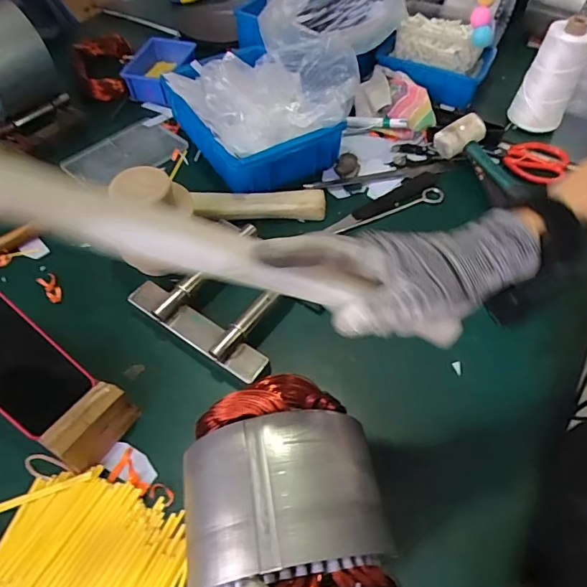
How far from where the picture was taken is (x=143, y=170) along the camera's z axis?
0.546 meters

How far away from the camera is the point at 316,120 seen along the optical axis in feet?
2.152

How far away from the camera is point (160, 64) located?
887 millimetres

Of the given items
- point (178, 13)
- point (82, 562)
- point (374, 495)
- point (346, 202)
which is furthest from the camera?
point (178, 13)

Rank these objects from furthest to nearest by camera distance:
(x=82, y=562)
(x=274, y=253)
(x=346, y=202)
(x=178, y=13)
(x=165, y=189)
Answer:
(x=178, y=13)
(x=346, y=202)
(x=165, y=189)
(x=82, y=562)
(x=274, y=253)

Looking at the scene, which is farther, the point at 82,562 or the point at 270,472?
the point at 82,562

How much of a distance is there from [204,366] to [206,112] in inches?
14.07

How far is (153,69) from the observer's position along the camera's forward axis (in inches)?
35.20

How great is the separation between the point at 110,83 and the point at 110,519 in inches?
28.11

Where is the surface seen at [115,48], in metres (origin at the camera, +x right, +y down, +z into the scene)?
(-0.336, -0.464, 0.876)

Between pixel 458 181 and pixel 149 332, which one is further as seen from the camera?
pixel 458 181

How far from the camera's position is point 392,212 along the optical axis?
0.692 m

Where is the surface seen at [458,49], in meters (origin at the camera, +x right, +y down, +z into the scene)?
(0.284, -0.420, 0.797)

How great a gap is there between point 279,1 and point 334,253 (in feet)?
2.140

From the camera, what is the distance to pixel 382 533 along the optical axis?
1.060 ft

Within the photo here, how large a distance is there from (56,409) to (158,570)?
0.454m

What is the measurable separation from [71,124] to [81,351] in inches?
17.50

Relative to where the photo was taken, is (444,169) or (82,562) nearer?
(82,562)

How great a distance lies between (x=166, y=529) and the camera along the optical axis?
438mm

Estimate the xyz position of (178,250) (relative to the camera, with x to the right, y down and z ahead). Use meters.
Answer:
(-0.064, -0.024, 0.258)

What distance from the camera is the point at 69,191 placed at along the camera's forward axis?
0.814 ft

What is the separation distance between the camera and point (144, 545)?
1.405 feet

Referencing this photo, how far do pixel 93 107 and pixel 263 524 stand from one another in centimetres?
77.8
